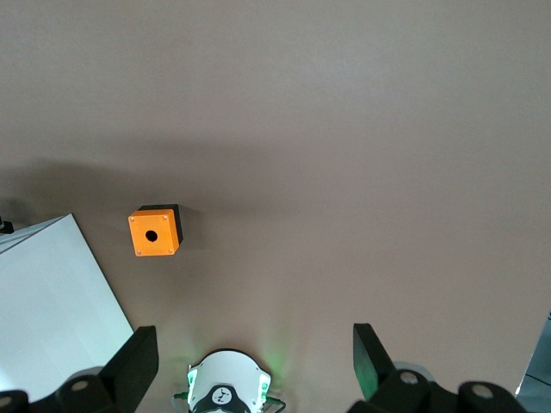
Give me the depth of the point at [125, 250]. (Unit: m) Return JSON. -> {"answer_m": 0.676}
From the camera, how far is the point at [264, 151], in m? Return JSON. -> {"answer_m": 0.608}
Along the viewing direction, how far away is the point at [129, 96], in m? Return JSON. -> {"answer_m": 0.578}
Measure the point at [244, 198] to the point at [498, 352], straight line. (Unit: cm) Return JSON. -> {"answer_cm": 67.4}
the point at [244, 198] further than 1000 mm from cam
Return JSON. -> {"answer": false}
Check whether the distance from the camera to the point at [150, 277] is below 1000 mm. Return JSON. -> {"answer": true}
